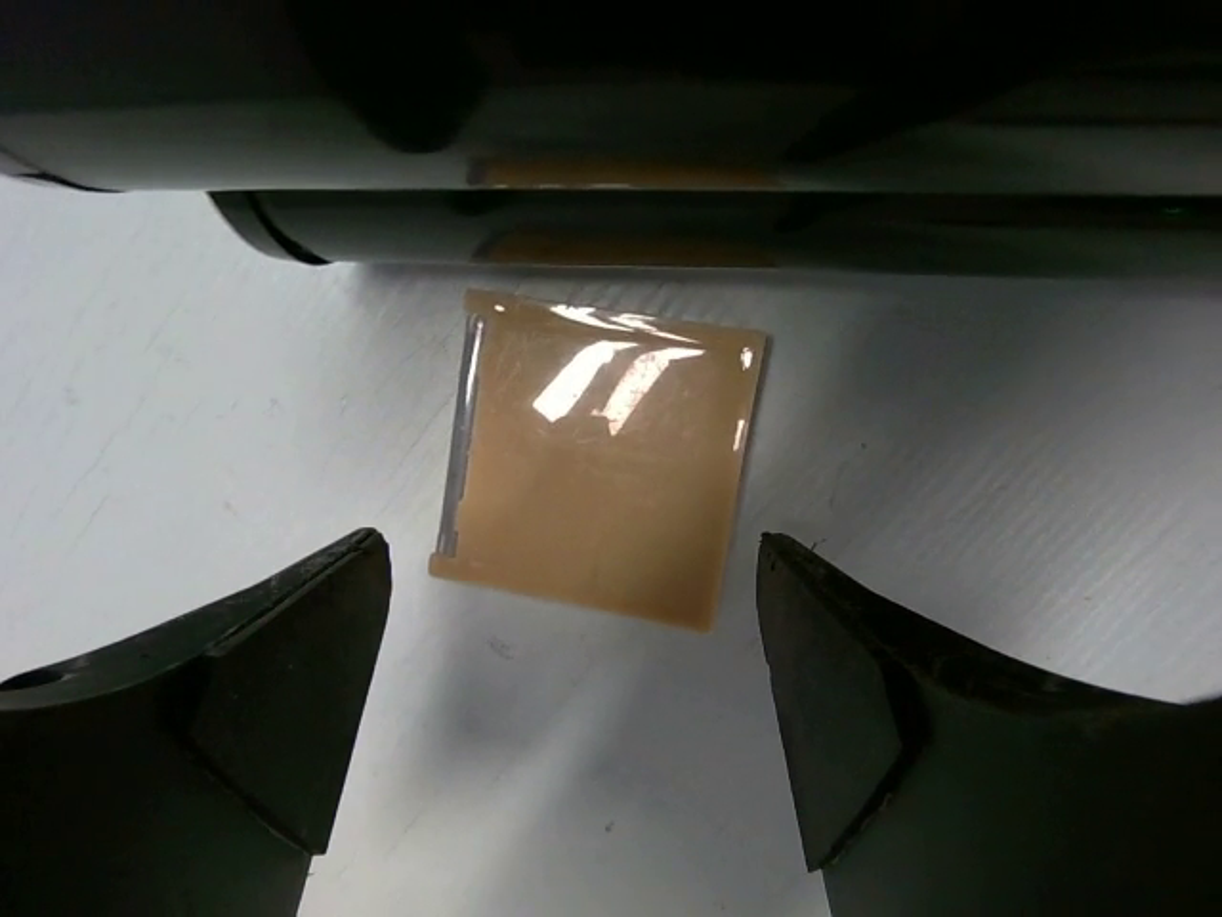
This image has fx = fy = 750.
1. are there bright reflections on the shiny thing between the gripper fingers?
yes, there are
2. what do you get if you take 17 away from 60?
43
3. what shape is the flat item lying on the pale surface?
it's roughly square.
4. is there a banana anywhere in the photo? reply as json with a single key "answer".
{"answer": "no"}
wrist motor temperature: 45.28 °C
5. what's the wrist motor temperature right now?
45.28 °C
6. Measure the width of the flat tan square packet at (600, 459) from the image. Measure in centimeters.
Around 6.9 cm.
